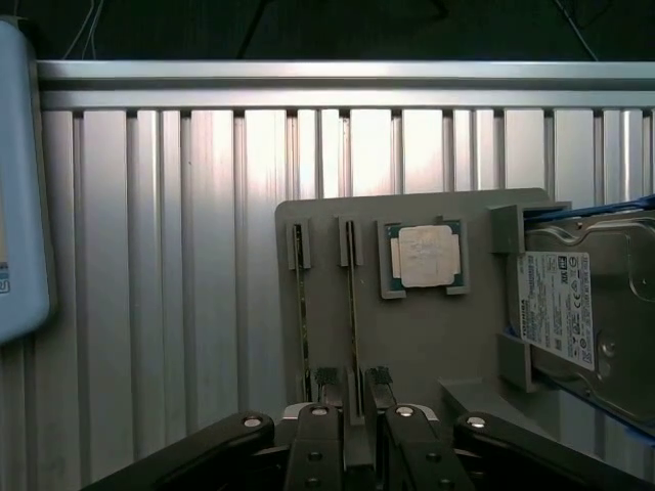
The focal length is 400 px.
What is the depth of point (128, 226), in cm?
30.0
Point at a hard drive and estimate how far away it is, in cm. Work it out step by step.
Position in the image: (585, 270)
Edge pixels: (583, 218), (583, 398)
Size in the image = 398 - 218 = 180 px
Real size: about 9.8 cm
Distance from the camera = focal length * real size / size in the image = 400 * 9.8 / 180 = 21.8 cm
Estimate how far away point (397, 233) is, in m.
0.286
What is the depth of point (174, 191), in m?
0.302
